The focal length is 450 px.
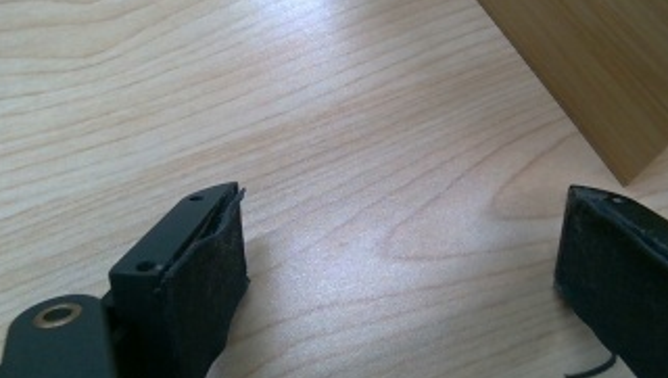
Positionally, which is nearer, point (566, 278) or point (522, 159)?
point (566, 278)

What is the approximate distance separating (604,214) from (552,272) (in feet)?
0.107

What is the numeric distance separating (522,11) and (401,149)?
0.181 feet

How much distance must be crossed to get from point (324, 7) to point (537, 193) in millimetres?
89

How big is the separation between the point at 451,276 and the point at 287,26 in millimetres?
94

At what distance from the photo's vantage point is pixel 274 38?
14.4 centimetres

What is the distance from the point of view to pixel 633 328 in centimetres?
6.8

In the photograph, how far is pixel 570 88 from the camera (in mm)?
121

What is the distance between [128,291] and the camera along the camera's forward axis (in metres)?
0.063

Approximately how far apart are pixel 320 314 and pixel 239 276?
22 millimetres

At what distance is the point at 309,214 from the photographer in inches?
4.49

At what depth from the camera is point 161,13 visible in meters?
0.151

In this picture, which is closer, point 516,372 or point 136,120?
point 516,372

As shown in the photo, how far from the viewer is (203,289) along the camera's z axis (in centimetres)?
7.3

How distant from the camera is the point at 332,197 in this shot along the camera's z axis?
0.381ft

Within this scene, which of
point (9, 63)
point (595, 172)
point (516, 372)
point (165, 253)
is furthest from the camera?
point (9, 63)

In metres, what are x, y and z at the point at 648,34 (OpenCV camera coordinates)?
(0.068, -0.034, 0.096)

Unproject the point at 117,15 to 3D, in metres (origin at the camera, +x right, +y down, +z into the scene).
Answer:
(-0.069, -0.056, 0.151)

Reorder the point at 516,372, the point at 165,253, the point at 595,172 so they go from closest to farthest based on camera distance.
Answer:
the point at 165,253
the point at 516,372
the point at 595,172

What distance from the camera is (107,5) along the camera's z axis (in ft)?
0.505

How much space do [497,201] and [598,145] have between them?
0.108 ft

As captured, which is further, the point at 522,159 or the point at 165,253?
the point at 522,159

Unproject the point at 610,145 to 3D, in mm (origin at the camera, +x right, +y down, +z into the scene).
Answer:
(72, -11, 114)
